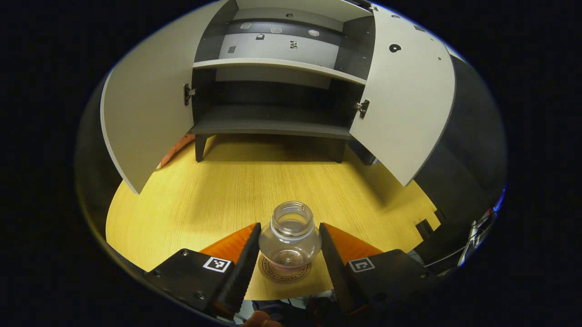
Query: how far away is the spot at (171, 184) from the camera in this shot
Result: Approximately 270 millimetres.
Query: What depth would a depth sensor at the camera report for the spot at (340, 59)?
Result: 416 millimetres or so.
Query: For this image, is the spot at (231, 121) less than 500 millimetres away from the camera? Reply YES or NO.
Result: YES
Query: Distance, the spot at (231, 121) to the bottle at (291, 236)?
Result: 319 millimetres or so.
